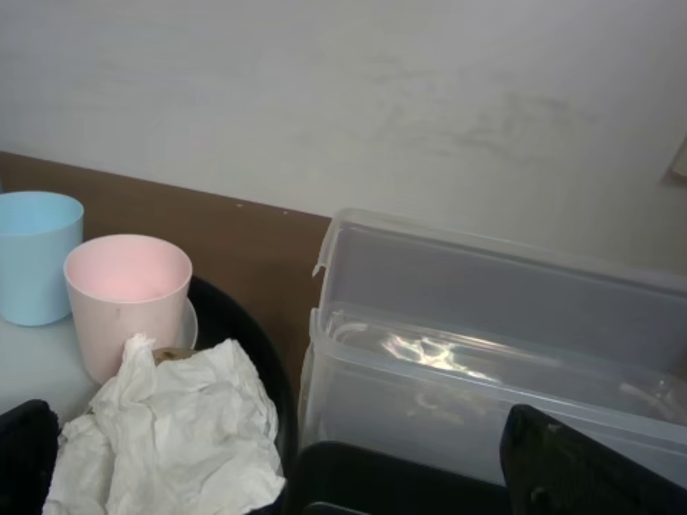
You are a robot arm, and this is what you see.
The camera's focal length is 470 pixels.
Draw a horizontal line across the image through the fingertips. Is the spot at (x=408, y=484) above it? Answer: No.
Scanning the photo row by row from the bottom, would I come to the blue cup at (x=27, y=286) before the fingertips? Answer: No.
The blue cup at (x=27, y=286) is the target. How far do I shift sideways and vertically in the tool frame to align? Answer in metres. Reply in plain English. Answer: In the gripper's frame, pointing the fingers straight at the blue cup at (x=27, y=286) calls for a shift of 0.175 m to the left and 0.082 m down.
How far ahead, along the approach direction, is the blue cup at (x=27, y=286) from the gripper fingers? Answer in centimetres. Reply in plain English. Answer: For the fingertips to be even with the blue cup at (x=27, y=286), the arm must advance 21.2 cm.
